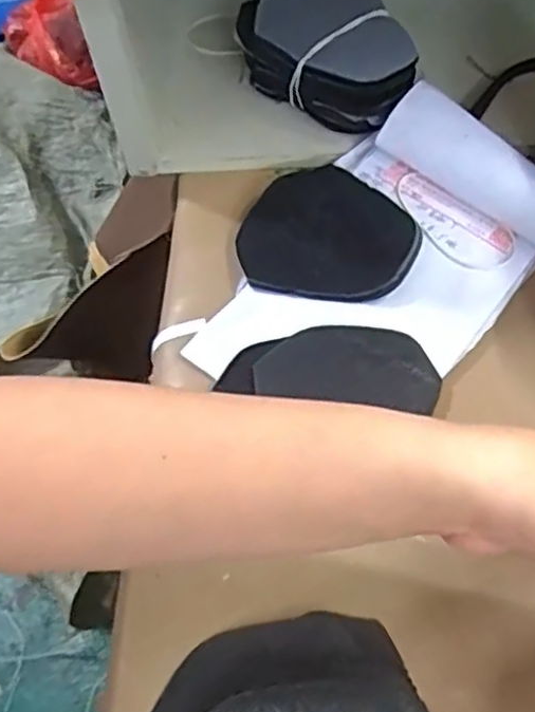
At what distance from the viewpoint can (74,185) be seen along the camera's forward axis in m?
0.86

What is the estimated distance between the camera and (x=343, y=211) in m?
0.43

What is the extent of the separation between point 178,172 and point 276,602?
0.29 m

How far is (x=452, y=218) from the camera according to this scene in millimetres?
431

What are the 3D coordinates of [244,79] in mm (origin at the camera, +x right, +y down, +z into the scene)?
(-16, -207, 521)

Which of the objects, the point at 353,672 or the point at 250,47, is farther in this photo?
the point at 250,47

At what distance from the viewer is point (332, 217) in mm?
433

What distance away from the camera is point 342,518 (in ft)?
0.84

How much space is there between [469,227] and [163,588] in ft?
0.89

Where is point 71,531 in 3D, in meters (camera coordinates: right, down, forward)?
(-0.069, 0.063, 0.268)

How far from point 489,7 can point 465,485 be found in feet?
1.51

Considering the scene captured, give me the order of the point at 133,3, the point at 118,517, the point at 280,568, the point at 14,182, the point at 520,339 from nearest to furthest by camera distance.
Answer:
the point at 118,517
the point at 280,568
the point at 520,339
the point at 133,3
the point at 14,182

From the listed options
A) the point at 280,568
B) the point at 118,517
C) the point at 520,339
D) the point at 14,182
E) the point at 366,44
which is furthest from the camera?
the point at 14,182

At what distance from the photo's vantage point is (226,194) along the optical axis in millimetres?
479

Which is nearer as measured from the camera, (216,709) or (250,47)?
(216,709)

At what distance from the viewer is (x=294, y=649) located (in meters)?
0.32

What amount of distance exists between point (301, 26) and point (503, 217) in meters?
0.18

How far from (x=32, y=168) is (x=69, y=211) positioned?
0.07 meters

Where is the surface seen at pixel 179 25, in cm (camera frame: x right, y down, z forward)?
(-7.0, -26.7, 56.6)

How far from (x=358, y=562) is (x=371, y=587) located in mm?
13

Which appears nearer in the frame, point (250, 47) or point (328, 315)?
point (328, 315)

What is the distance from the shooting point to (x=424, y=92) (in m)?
0.44

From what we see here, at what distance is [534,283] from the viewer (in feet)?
1.37
